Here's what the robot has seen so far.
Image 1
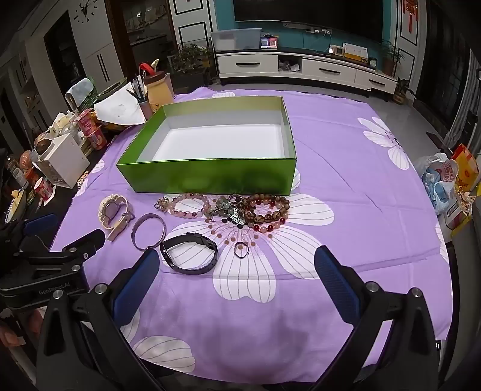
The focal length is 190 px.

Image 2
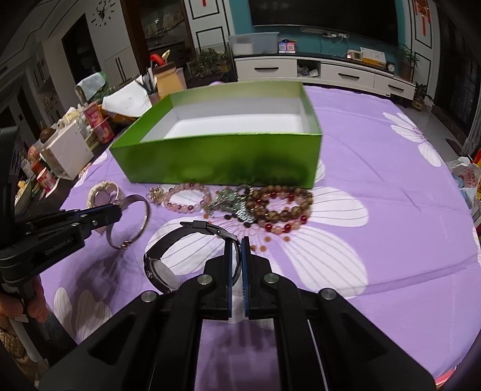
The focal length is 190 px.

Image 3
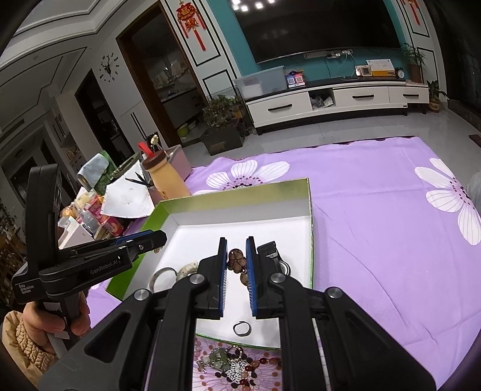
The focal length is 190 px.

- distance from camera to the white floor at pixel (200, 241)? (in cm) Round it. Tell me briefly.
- Close to 32 centimeters.
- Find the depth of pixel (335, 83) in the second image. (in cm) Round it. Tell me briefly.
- Somewhere near 140 centimeters.
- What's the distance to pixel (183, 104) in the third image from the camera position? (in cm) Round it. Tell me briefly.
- Close to 314 centimeters.
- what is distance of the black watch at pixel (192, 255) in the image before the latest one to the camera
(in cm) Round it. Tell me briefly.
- Somewhere near 18 centimeters.
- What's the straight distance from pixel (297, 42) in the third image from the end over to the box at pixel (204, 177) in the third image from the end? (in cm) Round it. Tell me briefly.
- About 214 centimeters apart.
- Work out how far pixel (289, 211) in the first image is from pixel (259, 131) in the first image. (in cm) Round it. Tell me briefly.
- The distance is about 20 centimeters.
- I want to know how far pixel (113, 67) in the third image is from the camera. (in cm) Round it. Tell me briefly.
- Depth: 178 centimeters.
